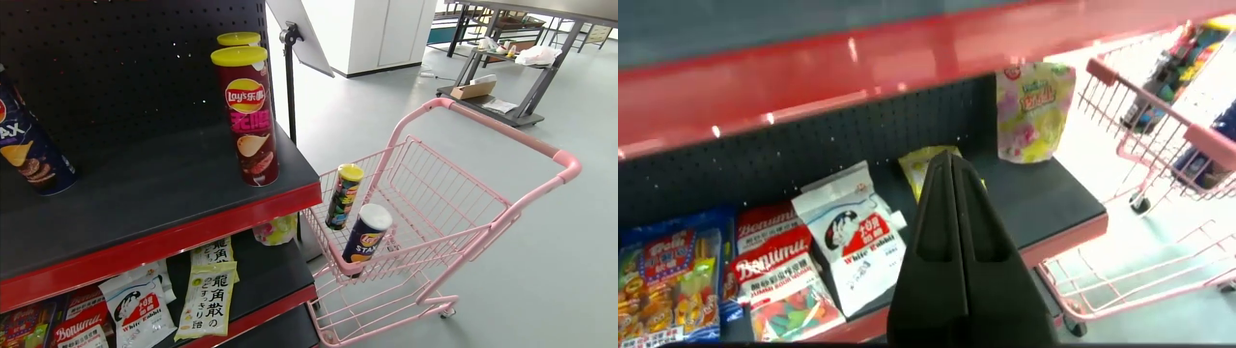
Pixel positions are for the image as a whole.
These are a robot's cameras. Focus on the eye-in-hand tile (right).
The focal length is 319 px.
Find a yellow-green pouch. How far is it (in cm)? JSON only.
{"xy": [1033, 107], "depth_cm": 63.3}
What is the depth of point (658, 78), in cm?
16.1
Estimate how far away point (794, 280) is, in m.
0.478
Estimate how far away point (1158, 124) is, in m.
0.626
